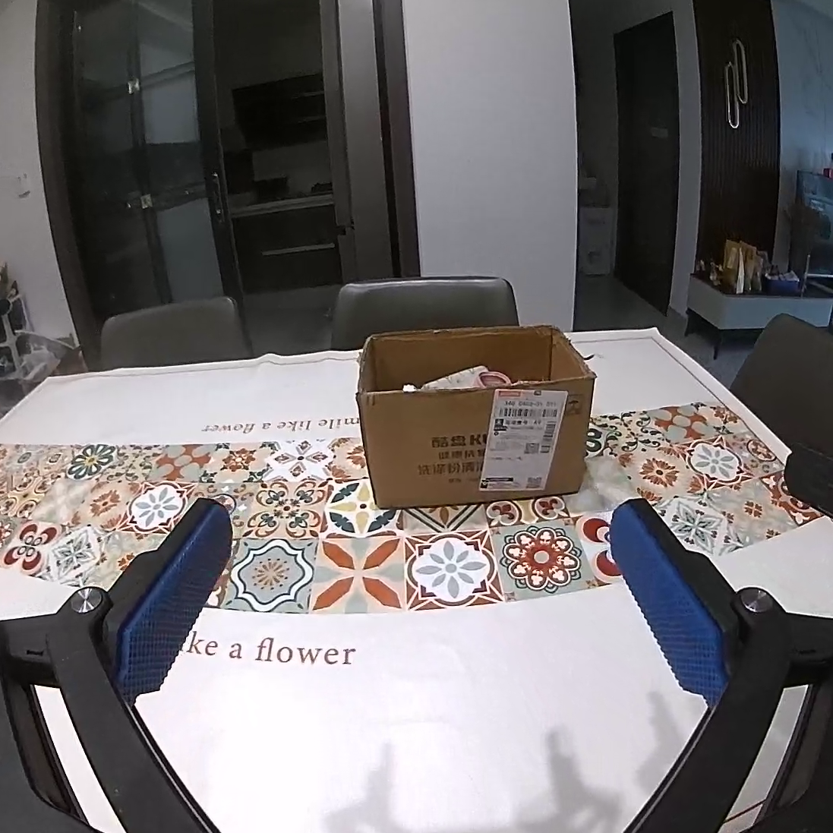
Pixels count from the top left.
How wide should I open the fingers to get around the box at pixel <424, 442>?
22.8 cm
At what distance from the camera does the box at pixel <424, 442> appear?
45.8 cm
the depth at the patterned cloth at pixel <61, 513>?
48.4 cm
